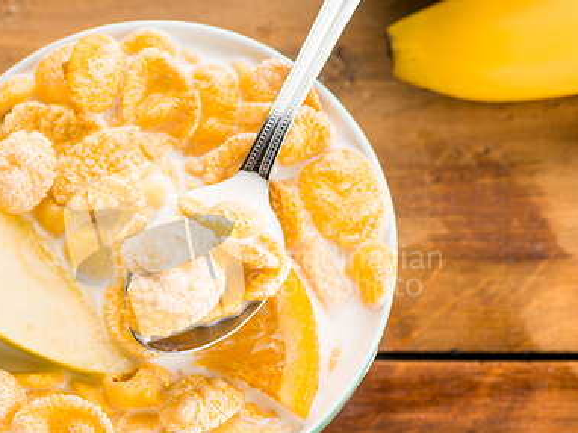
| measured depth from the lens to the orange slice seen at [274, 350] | 21.2cm |
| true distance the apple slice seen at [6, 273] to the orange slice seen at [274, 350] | 8.0cm |
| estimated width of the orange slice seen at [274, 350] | 3.3cm |
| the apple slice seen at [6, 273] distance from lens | 20.7cm |
